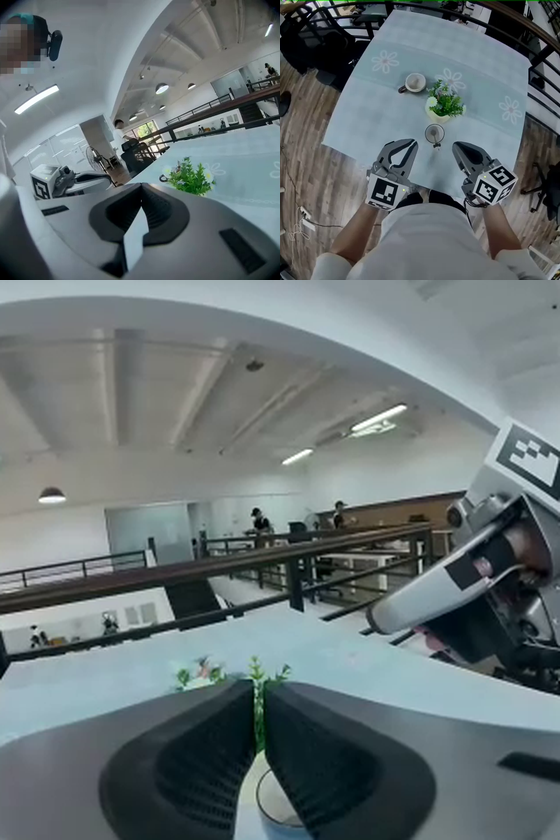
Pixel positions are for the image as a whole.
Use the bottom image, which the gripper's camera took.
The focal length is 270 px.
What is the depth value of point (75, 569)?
536 cm.
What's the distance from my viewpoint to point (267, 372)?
383 cm.
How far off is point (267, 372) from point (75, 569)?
599 cm.
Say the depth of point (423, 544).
212 cm.
